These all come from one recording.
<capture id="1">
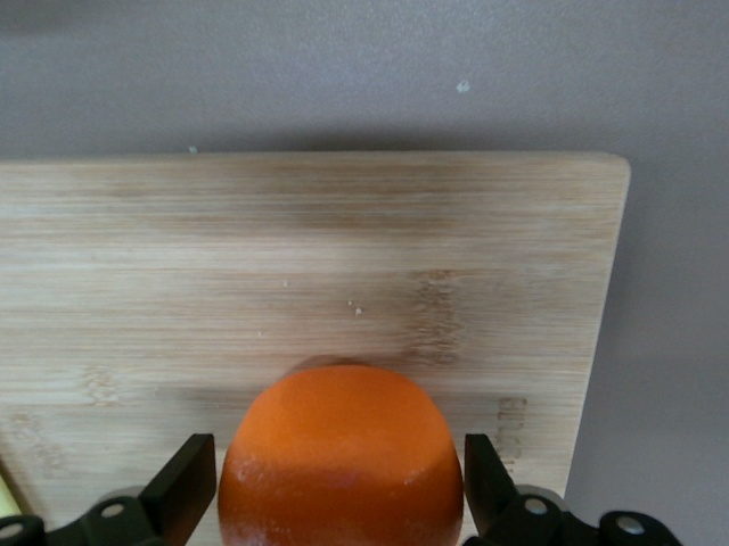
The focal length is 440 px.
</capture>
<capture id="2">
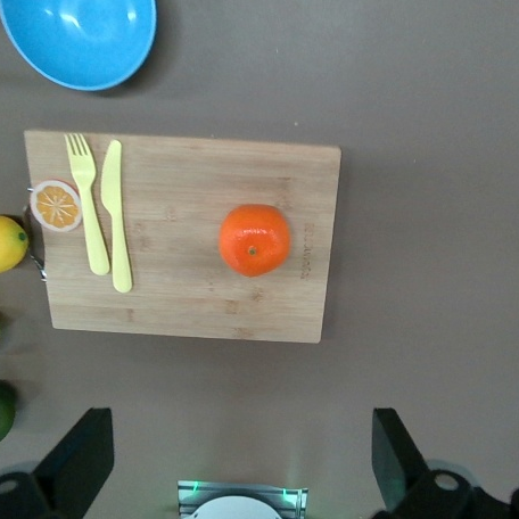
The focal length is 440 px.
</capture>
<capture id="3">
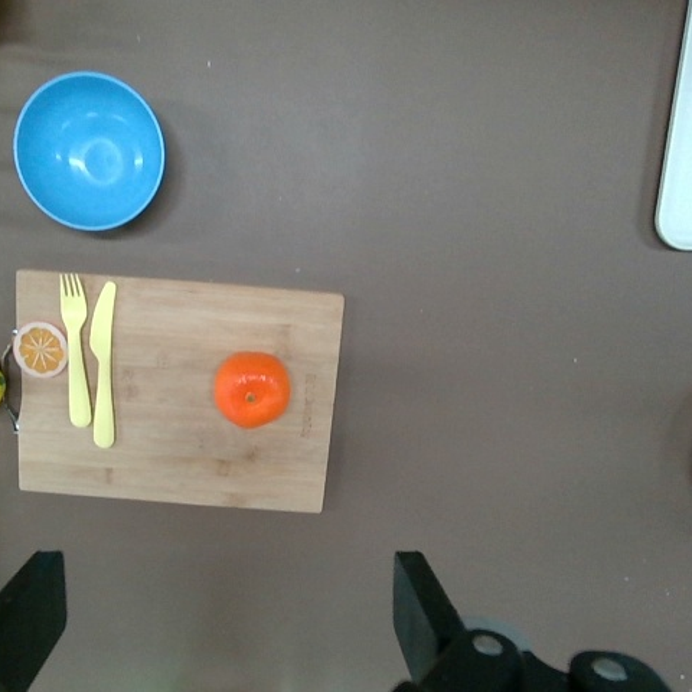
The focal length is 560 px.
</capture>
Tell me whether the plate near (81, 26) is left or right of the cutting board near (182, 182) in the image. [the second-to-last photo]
left
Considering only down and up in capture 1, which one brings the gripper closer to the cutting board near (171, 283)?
up
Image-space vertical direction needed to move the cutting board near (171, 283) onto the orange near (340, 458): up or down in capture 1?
down
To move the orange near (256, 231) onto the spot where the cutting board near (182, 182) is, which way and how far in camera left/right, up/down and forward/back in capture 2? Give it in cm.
8.0 left, 5.4 up, 4.0 forward
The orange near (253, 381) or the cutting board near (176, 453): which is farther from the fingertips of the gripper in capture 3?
cutting board
